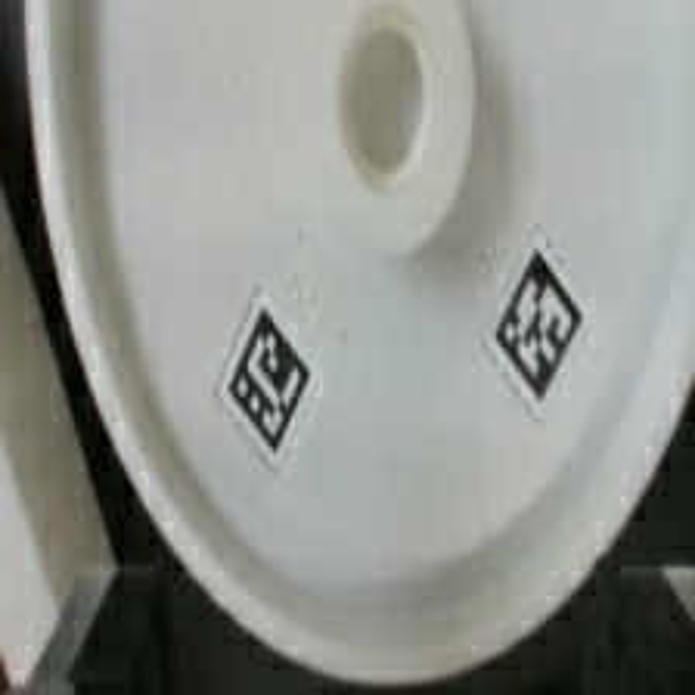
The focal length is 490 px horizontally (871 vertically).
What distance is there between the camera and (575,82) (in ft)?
0.495

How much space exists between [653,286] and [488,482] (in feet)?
0.207

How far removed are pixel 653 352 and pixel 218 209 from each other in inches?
5.66

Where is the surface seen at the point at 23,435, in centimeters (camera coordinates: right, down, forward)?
(-10.0, 1.6, 14.9)

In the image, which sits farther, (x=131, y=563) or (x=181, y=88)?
(x=131, y=563)

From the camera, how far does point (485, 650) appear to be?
0.162m

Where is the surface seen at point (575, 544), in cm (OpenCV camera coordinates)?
(7.6, 3.9, 16.9)

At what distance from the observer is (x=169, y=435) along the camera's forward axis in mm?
166

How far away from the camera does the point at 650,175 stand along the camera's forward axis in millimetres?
153

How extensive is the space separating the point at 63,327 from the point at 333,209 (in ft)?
0.307

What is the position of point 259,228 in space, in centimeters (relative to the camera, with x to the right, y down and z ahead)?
(-3.0, -2.1, 15.8)

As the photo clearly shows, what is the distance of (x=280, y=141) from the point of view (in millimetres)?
155

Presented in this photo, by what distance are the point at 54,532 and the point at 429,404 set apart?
0.399ft

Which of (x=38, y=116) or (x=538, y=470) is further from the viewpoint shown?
(x=538, y=470)

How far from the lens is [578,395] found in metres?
0.165

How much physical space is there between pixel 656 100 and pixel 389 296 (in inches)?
3.43

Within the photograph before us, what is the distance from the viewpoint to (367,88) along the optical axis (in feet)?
0.499

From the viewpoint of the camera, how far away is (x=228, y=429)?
0.550ft

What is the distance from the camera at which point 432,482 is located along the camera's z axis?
0.170m

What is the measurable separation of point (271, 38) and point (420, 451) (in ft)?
0.294

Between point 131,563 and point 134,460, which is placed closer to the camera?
point 134,460
